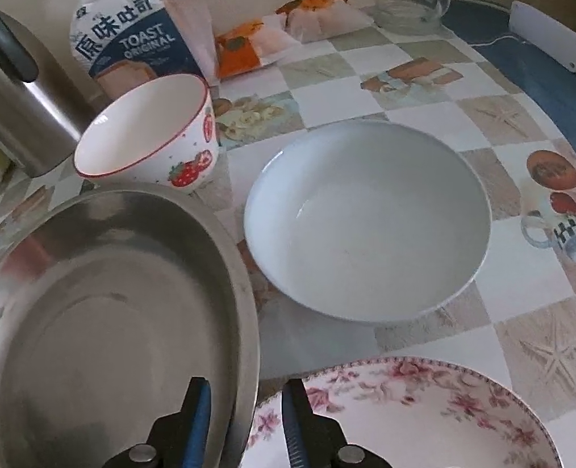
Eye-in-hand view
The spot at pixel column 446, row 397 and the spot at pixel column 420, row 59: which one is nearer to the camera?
the spot at pixel column 446, row 397
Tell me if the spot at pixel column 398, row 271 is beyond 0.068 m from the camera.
yes
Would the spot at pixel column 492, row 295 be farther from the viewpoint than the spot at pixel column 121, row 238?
no
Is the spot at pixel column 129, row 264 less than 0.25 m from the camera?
yes
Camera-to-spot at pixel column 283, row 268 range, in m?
0.160 m
